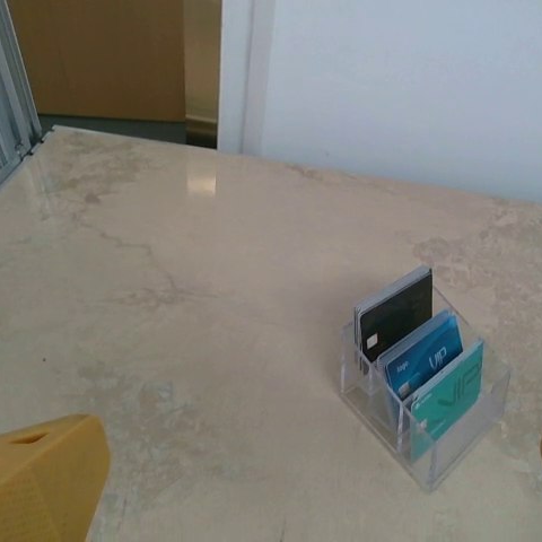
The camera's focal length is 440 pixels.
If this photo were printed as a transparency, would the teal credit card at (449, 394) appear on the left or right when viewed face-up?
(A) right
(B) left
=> (A)
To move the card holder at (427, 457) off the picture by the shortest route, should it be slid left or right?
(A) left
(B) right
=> (B)
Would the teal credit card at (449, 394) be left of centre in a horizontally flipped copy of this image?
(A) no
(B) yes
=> (B)
